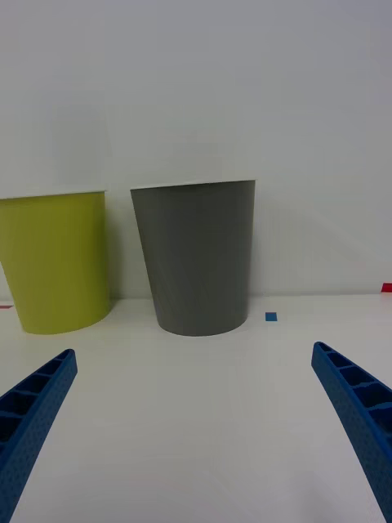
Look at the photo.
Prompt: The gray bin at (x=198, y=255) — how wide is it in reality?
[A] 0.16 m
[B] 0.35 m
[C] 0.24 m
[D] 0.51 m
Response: [A]

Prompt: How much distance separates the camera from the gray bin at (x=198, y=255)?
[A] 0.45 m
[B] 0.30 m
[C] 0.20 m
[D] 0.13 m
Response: [A]

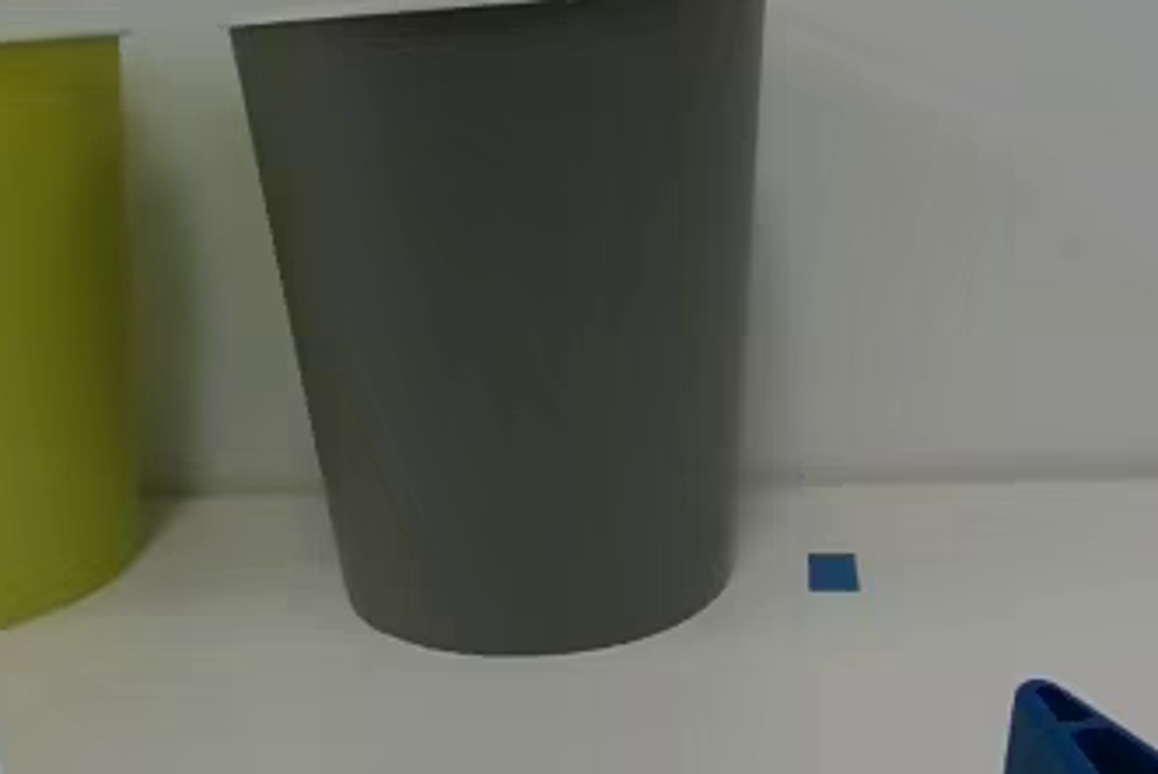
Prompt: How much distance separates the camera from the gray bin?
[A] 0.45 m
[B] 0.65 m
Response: [A]

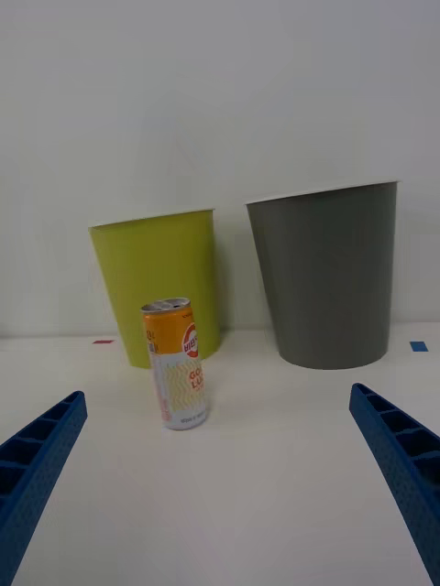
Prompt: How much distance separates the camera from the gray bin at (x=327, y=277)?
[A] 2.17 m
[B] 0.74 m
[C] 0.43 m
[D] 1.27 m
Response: [C]

